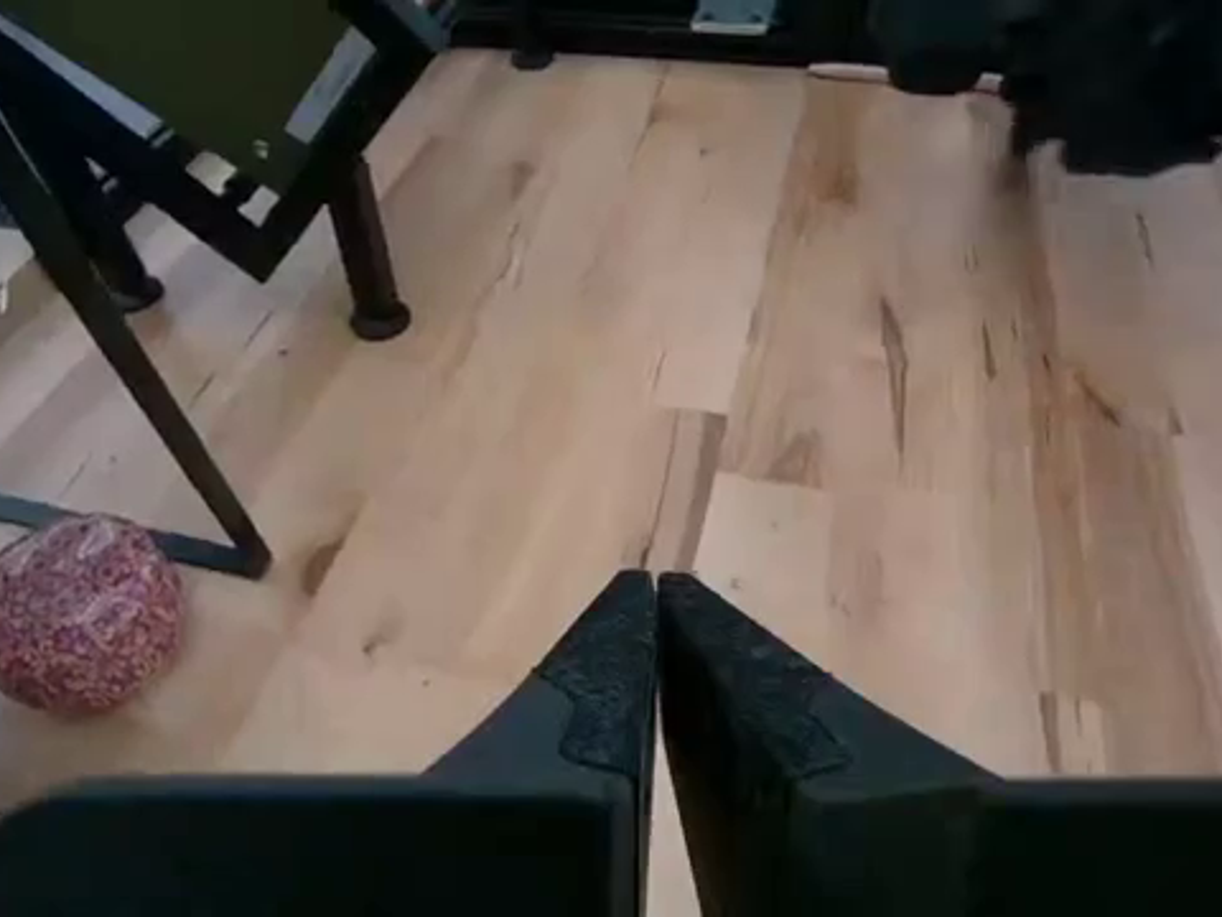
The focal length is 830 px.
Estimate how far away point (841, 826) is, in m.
0.05
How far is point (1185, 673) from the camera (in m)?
0.26
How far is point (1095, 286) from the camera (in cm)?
38.8
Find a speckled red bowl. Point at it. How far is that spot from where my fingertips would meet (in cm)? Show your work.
Where the fingertips would meet: pixel (660, 610), depth ≈ 11.0 cm
Speckled red bowl: pixel (72, 612), depth ≈ 25.3 cm
Forward = object depth - fingertip depth = 25.3 - 11.0 = 14.3 cm
Right of the fingertips ≈ -16.8 cm
Down from the fingertips ≈ 2.6 cm
Distance = √(forward² + right² + down²) = √(14.3² + (-16.8)² + 2.6²) = 22.2 cm
